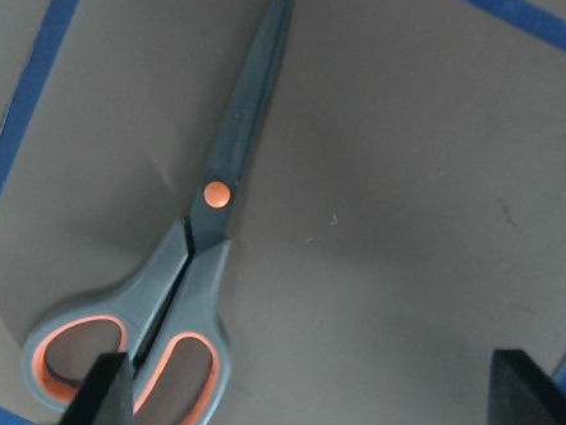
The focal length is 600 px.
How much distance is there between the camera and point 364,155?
0.232 metres

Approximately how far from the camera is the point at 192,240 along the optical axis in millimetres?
232

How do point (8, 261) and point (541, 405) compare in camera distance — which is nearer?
point (541, 405)

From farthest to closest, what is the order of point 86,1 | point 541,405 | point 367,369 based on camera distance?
point 367,369, point 86,1, point 541,405

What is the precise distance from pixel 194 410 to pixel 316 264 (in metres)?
0.077

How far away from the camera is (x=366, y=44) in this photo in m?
0.226

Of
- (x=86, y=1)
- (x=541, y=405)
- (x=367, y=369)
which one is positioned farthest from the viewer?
(x=367, y=369)

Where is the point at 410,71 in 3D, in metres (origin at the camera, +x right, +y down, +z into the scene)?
(0.048, -0.053, 0.227)

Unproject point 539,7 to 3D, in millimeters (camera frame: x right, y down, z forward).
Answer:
(95, -76, 223)

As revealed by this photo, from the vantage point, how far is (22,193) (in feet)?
0.773

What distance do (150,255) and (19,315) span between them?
61 millimetres

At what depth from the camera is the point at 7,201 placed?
0.774ft

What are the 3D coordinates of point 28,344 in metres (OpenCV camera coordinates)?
(-0.101, 0.052, 0.233)

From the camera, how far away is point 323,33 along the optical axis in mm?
225

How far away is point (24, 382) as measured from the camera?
24.7 centimetres

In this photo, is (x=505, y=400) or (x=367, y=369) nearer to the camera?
(x=505, y=400)

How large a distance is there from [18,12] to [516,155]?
19.8 centimetres

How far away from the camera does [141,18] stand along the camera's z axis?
225 millimetres

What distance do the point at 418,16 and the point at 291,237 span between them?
0.315 feet

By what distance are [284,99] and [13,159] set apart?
10.9 centimetres

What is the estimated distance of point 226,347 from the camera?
0.774ft

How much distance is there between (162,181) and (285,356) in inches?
3.41
